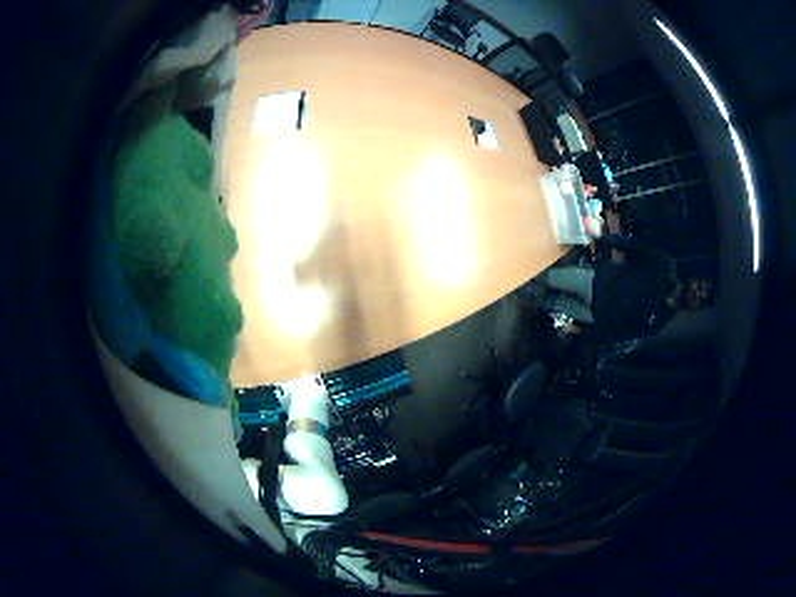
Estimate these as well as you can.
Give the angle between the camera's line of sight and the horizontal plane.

Roughly 68°

